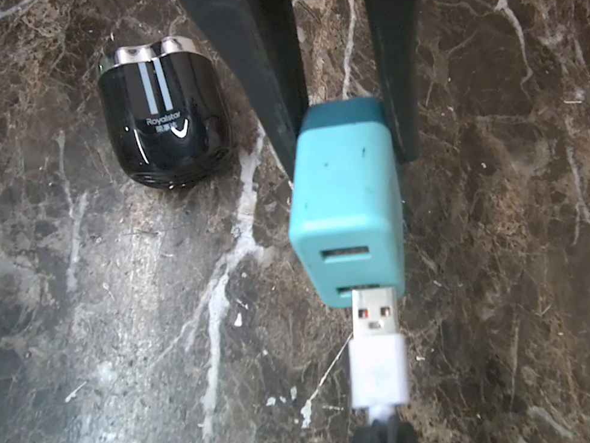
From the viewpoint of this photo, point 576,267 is 19.9 cm away.
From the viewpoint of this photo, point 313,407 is 19.2 cm away.
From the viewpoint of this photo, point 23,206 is 23.7 cm away.
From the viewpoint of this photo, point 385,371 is 9.8 cm away.
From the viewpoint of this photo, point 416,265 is 20.8 cm away.
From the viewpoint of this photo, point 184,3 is 9.9 cm away.
